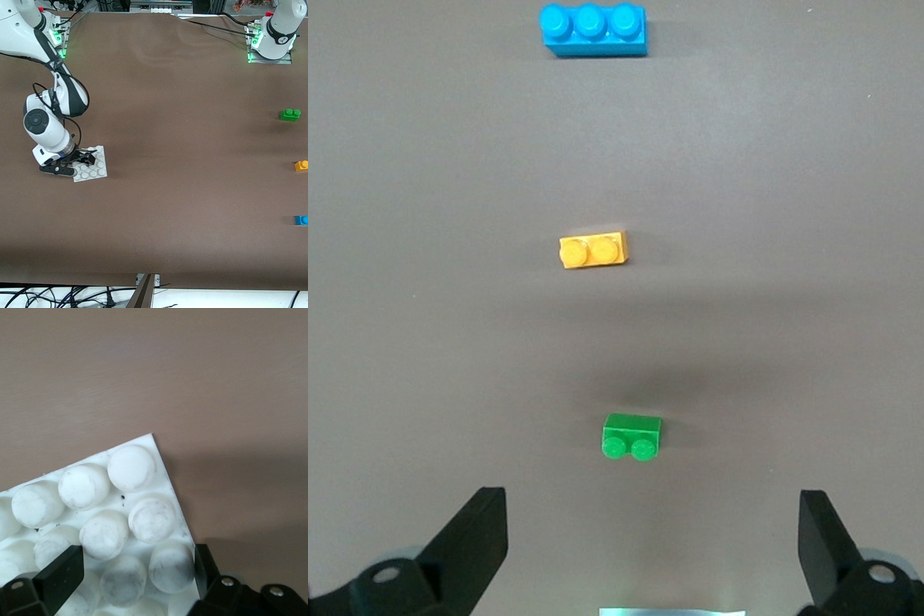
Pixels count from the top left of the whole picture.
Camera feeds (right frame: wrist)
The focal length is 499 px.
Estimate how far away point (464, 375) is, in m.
0.58
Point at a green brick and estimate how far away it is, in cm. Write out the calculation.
Location: (631, 436)
Edge pixels: (602, 435), (659, 439)
Apparent size = sqrt((659 - 602)**2 + (439 - 435)**2) = 57 px
True size ~ 6.4 cm
Depth = focal length * true size / apparent size = 499 * 6.4 / 57 = 56.0 cm
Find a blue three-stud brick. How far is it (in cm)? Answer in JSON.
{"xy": [595, 27], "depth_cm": 43.7}
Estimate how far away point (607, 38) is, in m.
0.45
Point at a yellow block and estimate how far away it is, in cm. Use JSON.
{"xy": [592, 248], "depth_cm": 50.8}
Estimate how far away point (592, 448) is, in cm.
60.4
